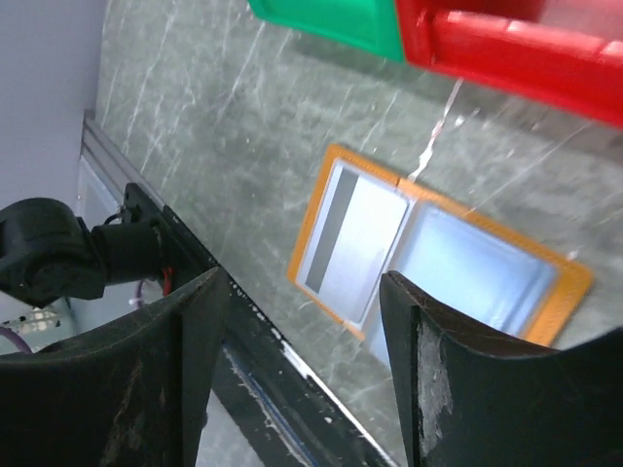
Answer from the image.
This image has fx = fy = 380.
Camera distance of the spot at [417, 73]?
20.5 cm.
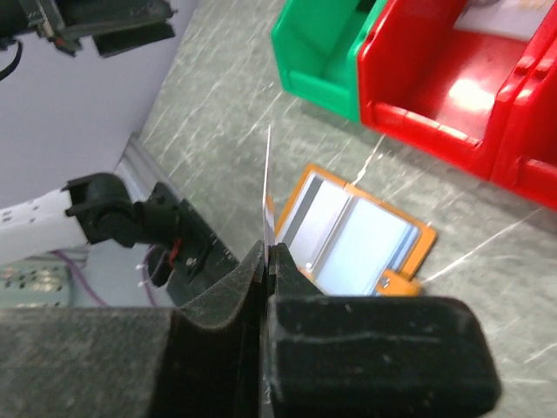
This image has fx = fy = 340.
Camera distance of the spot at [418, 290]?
26.9 cm.
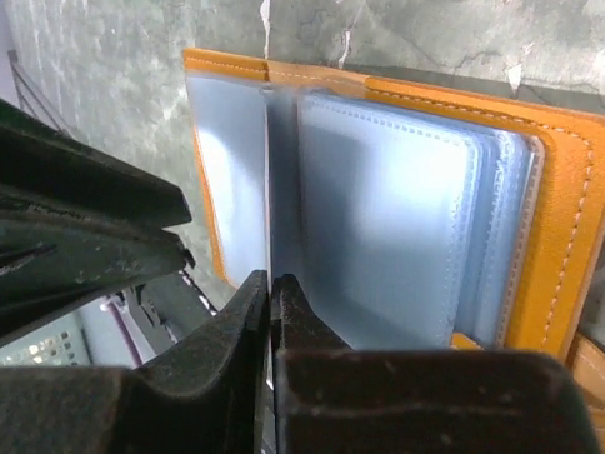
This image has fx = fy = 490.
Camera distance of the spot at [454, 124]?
9.4 cm.
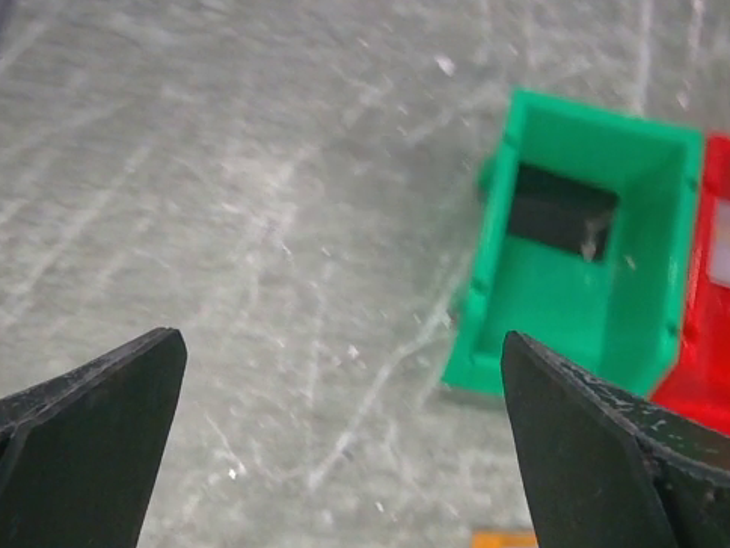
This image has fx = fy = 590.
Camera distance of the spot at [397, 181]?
42.2 cm.
